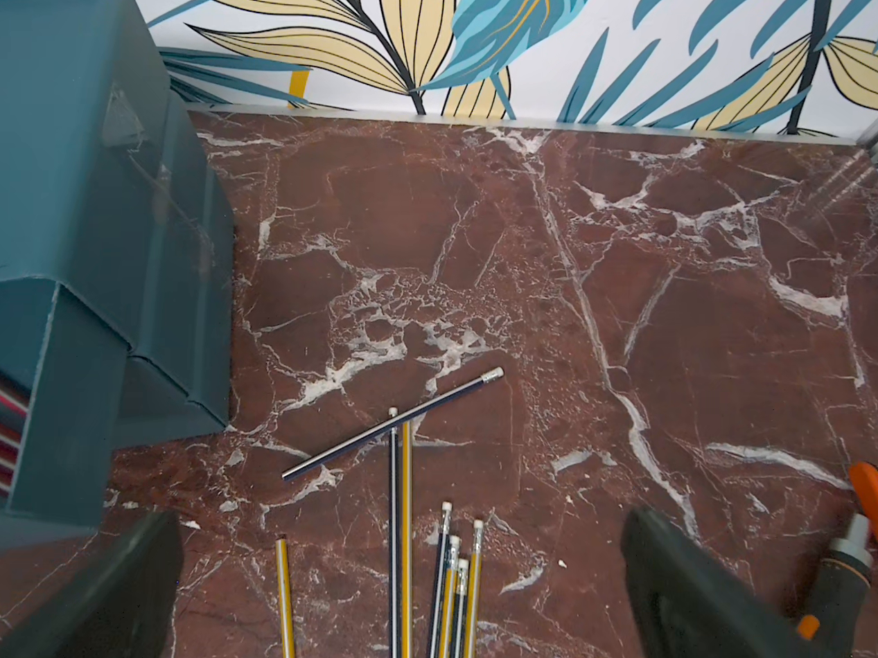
[request] Could you tell me how far to the left or right the grey-and-orange tool handle near <827, 623> is from the fingers? (in millimetres)
[reply] right by 261 mm
[request] how far up or down should you move the gripper, in its own frame, to line up on the grey-and-orange tool handle near <827, 623>? (in millimetres)
[reply] down by 220 mm
[request] For this image, determine the depth of the grey-and-orange tool handle near <827, 623>. (in millimetres)
[reply] 285 mm
